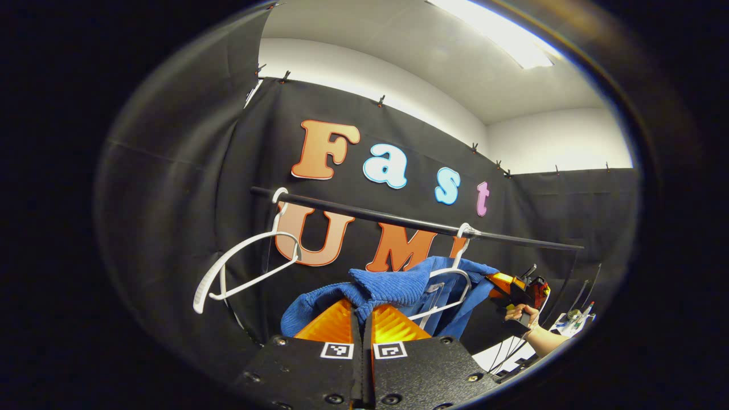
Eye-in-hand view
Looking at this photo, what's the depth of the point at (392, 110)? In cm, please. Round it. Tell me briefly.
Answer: About 88 centimeters from the camera.
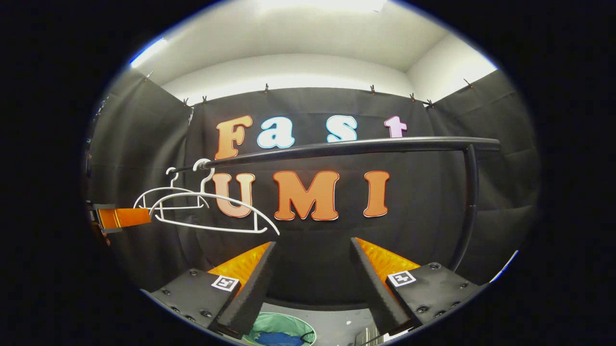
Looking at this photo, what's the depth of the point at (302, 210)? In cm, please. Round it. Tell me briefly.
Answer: About 86 centimeters from the camera.
